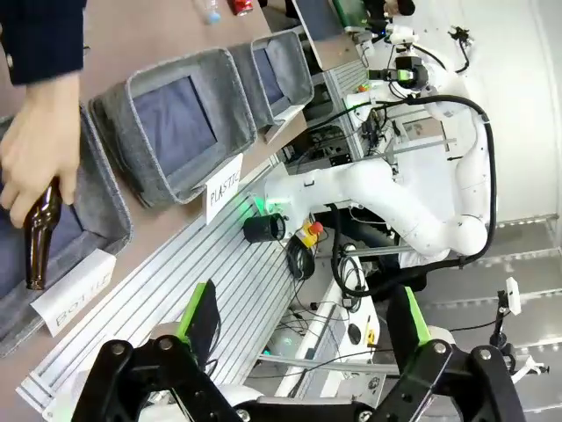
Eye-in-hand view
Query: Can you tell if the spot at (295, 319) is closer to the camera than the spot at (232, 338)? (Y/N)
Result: N
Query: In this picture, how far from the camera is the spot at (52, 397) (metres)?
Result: around 0.413 m
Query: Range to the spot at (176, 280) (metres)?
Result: around 0.722 m
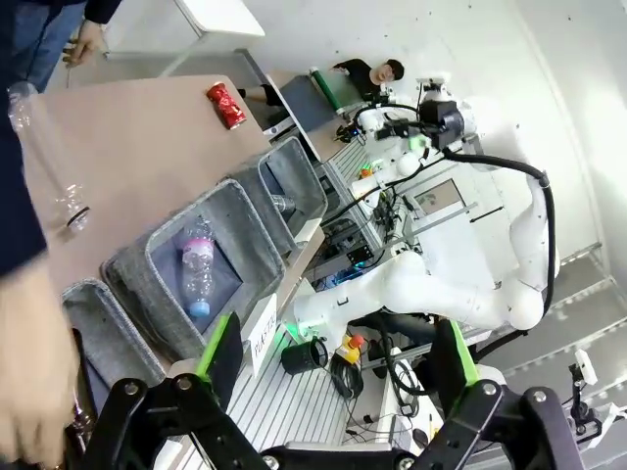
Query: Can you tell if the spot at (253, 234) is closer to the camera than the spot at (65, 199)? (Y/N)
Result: N
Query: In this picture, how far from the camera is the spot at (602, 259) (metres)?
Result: around 2.846 m
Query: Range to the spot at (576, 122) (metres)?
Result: around 2.521 m
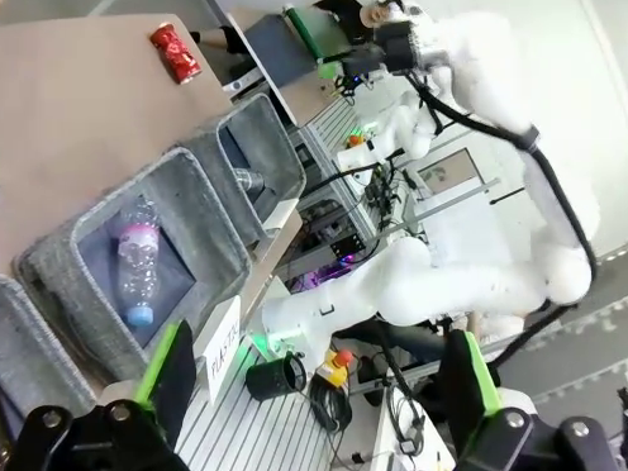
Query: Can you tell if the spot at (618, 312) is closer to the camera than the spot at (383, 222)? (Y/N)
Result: N
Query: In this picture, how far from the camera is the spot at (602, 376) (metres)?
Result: around 2.539 m
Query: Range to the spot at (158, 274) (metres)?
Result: around 0.631 m
